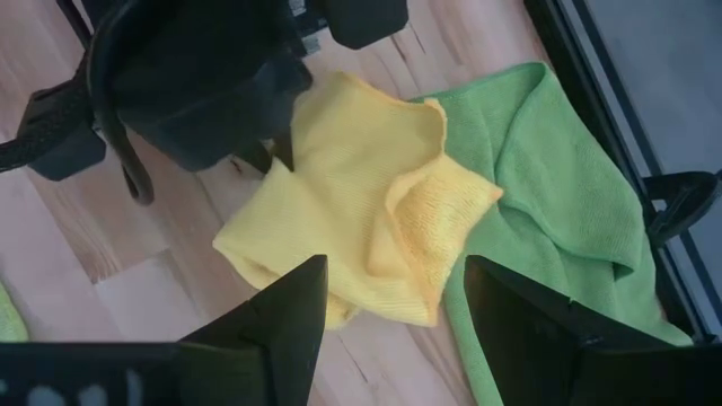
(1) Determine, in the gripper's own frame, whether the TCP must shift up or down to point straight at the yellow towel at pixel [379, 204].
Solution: Down
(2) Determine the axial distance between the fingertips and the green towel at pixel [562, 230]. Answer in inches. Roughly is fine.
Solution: 7 in
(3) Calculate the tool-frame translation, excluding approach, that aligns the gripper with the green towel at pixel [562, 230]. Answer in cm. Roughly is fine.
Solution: Right by 16 cm and down by 7 cm
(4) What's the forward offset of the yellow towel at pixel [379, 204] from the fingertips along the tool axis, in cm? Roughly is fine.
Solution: 12 cm
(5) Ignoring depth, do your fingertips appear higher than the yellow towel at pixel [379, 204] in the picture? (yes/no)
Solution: No
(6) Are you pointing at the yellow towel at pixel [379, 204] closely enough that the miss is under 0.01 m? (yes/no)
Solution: No
